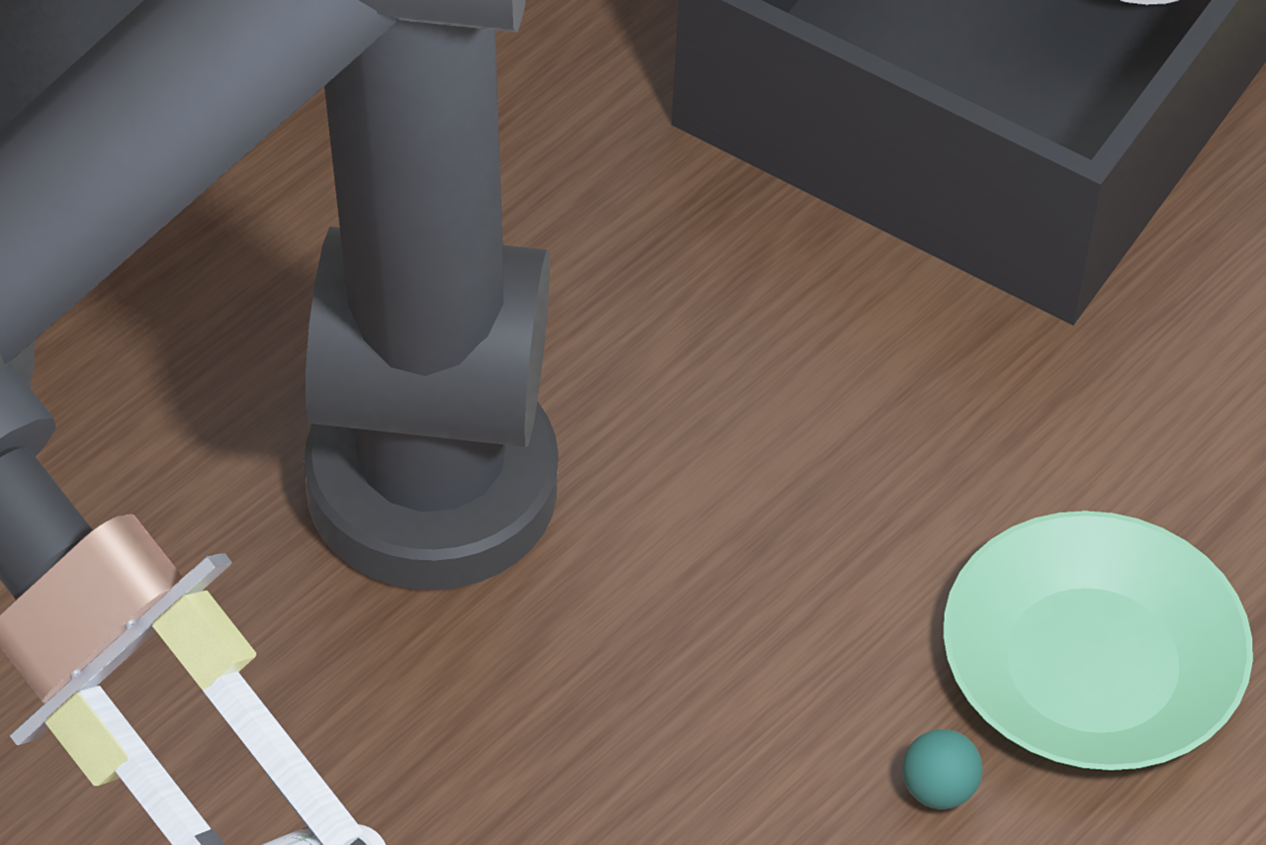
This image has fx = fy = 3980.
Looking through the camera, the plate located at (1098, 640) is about 205 cm away.
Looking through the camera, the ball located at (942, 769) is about 196 cm away.
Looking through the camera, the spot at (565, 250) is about 220 cm away.
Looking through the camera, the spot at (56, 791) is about 198 cm away.
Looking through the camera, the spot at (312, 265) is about 219 cm away.
